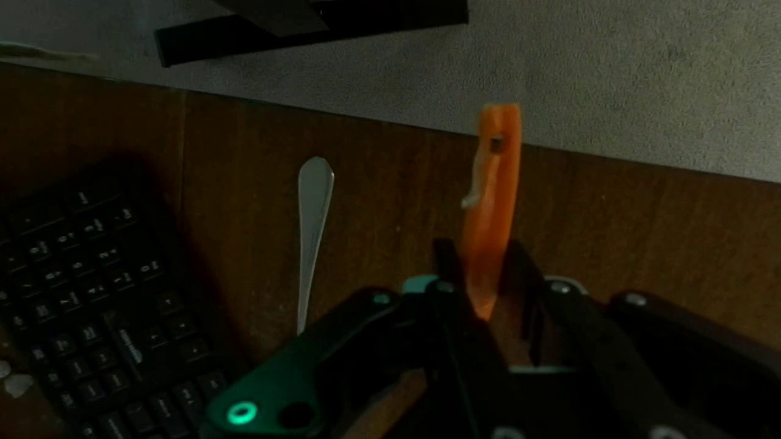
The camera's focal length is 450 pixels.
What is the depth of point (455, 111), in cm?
104.1
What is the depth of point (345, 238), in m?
0.31
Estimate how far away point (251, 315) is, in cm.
32.5
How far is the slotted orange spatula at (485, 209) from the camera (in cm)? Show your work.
True size: about 1.8 cm
Endpoints: (462, 206), (514, 214)
Apparent size = sqrt((514 - 462)^2 + (214 - 206)^2) = 53 px
Distance = focal length * true size / apparent size = 450 * 1.8 / 53 = 15.3 cm
